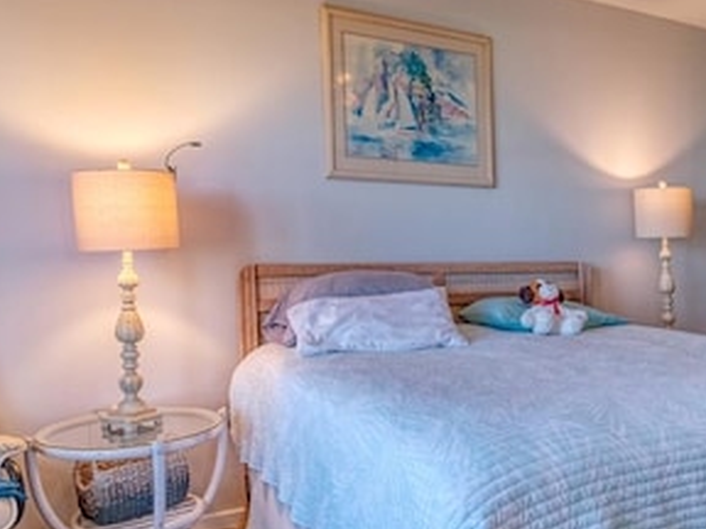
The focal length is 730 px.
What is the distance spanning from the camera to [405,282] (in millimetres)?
3296

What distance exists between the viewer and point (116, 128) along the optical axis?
3.21m

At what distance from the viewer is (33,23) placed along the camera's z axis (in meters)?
3.12

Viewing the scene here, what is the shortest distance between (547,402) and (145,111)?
7.28ft

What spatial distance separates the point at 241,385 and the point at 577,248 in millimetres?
2070

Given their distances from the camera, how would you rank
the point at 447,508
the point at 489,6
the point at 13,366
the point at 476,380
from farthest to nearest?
the point at 489,6
the point at 13,366
the point at 476,380
the point at 447,508

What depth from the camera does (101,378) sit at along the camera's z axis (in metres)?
3.16

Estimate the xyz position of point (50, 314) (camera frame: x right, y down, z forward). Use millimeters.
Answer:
(-1115, 205, 3089)

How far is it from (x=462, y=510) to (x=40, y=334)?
229 cm

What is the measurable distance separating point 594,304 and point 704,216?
113 cm

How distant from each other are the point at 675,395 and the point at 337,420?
0.88m

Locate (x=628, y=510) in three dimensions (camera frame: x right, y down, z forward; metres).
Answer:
(0.53, 0.48, 1.31)

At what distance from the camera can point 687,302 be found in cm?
438

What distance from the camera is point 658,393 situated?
1.72 meters

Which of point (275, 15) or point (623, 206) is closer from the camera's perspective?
point (275, 15)

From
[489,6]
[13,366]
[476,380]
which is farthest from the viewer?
[489,6]

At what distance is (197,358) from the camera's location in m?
3.28

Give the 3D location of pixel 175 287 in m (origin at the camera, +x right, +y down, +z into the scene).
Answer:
(-0.70, 0.11, 3.26)

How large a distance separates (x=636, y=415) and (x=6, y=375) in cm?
241

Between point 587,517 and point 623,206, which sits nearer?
point 587,517

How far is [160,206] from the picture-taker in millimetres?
2828

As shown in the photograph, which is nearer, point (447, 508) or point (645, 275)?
point (447, 508)

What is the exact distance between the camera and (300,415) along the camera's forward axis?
226 centimetres
